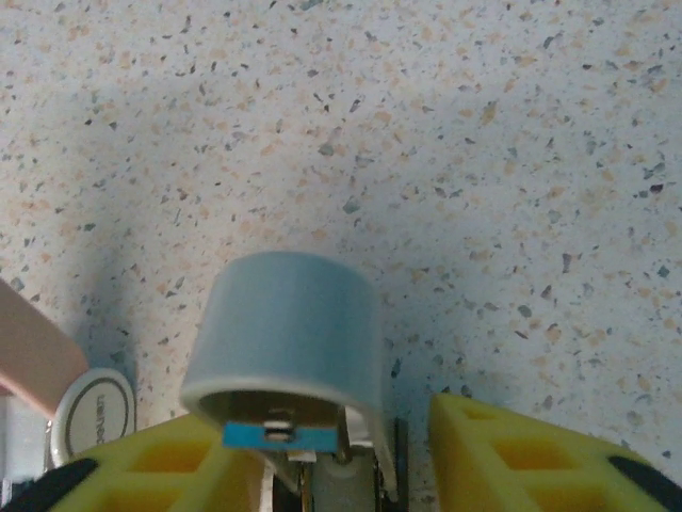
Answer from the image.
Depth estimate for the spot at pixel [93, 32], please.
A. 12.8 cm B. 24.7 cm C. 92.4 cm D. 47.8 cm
A.
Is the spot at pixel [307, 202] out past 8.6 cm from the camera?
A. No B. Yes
B.
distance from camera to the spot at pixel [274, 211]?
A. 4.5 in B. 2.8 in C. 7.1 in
A.
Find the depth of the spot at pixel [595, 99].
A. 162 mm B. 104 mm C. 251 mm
B.
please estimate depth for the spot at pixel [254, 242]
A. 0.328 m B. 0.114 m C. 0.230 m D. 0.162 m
B.
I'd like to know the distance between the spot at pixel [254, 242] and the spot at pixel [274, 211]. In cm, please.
1.0 cm
